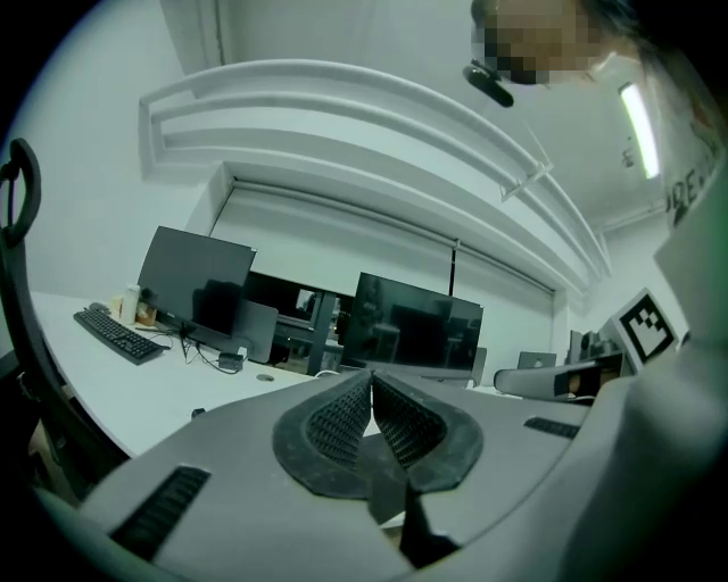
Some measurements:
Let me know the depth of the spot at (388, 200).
Around 99.5 cm.
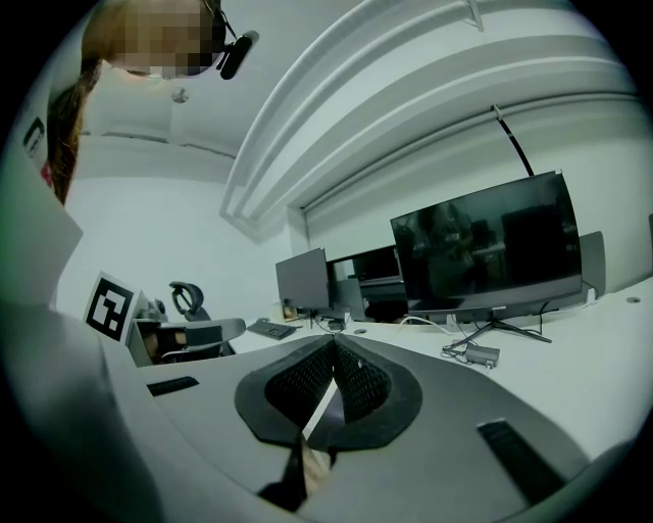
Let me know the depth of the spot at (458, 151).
Around 61.3 cm.
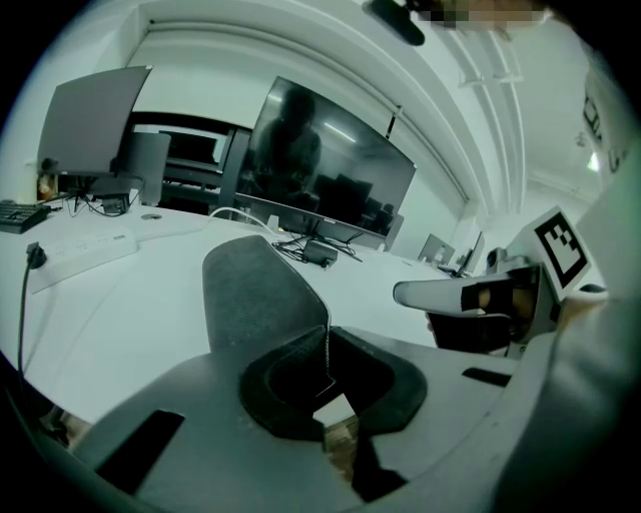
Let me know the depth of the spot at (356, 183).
Around 47.6 cm.
